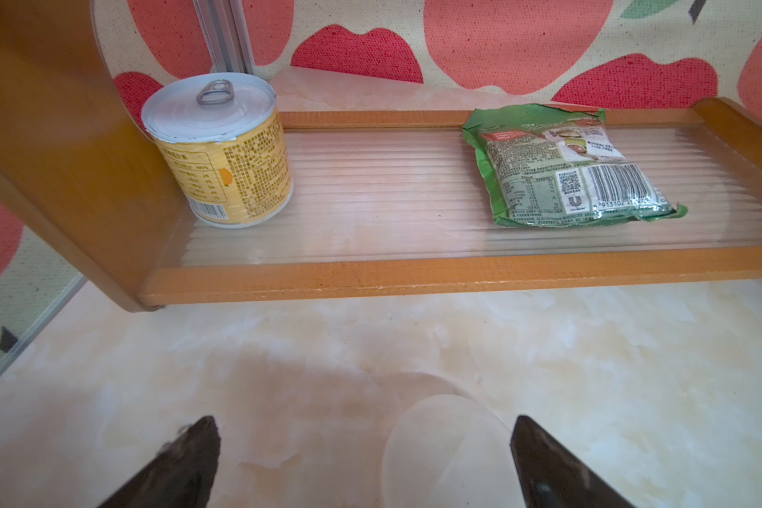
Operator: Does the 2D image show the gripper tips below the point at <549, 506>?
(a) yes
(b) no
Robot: b
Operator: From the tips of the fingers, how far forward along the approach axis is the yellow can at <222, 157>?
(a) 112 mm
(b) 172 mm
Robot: a
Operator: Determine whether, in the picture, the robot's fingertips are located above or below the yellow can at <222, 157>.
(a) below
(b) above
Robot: a
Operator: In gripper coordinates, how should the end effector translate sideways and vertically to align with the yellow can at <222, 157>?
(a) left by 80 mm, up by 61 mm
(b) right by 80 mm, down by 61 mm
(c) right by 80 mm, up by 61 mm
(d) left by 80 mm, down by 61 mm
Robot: a
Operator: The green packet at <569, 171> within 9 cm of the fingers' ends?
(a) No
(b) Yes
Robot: a
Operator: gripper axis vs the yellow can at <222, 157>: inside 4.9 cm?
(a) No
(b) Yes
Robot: a
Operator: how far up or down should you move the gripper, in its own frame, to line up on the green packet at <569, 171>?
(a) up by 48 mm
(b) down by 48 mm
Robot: a
